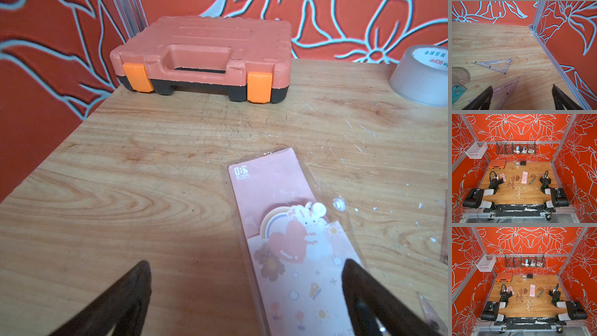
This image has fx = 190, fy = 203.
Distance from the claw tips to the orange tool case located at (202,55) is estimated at 11.5 in.
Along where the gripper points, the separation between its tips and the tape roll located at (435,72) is 8.8 in.
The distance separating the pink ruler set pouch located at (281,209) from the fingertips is 3.4 in.
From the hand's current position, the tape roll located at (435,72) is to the right.
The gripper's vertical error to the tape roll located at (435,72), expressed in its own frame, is 2.9 in up.
